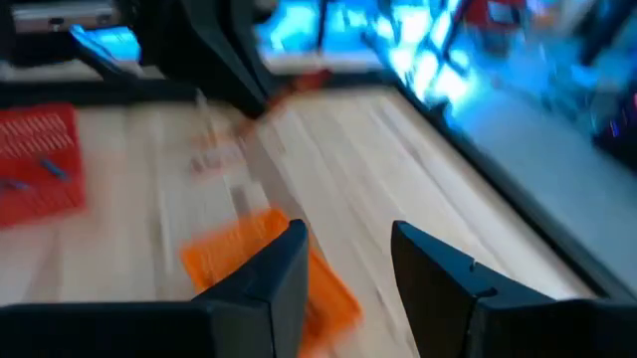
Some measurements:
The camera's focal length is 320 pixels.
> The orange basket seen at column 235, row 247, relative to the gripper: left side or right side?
left
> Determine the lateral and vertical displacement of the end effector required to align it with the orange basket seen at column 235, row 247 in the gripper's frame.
left by 10.9cm and down by 13.9cm
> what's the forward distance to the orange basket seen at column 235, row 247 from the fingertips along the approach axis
20.9cm
